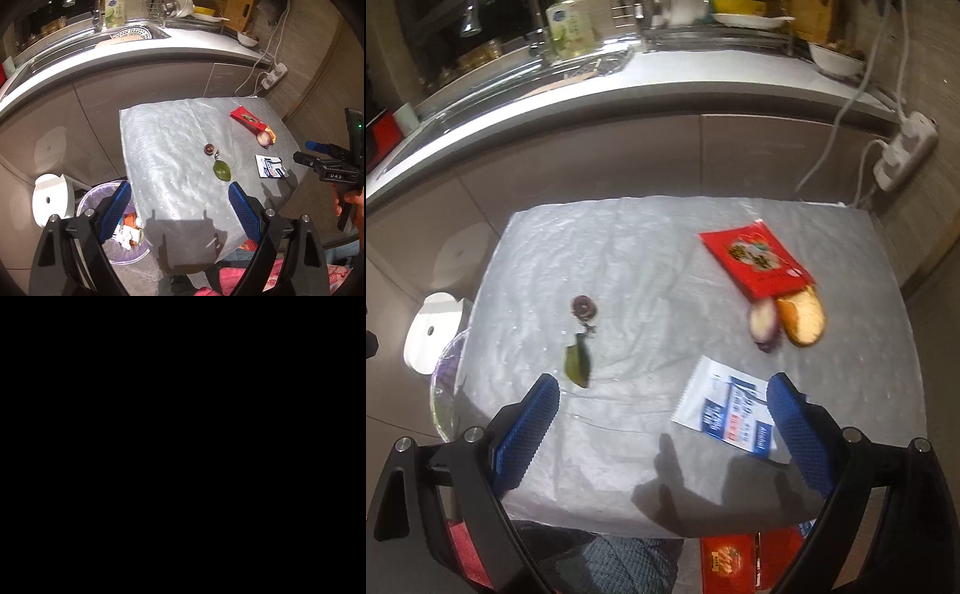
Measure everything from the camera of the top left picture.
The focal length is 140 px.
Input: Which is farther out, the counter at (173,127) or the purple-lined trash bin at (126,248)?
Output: The farther one is the purple-lined trash bin.
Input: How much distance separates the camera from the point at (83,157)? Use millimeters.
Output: Close to 532 mm.
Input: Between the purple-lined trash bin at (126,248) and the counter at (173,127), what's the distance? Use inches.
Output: Best guess: 19 in.
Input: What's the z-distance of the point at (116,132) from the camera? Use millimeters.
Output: About 512 mm from the camera.
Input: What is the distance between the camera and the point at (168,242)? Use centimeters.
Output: Its depth is about 22 cm.
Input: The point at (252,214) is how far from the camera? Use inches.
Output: I'd estimate 3 in.
